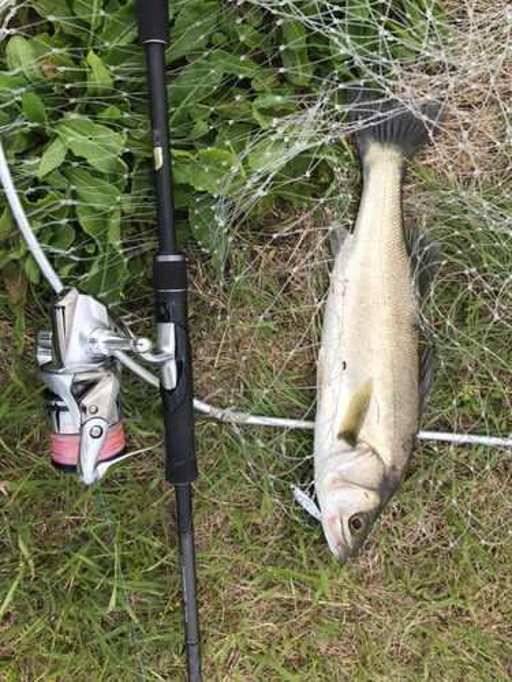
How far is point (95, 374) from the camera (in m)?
0.319
